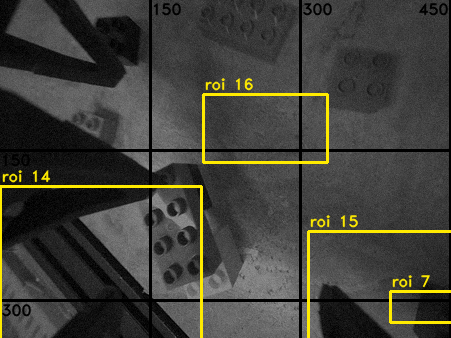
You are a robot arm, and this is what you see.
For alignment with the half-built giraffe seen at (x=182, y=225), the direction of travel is left.
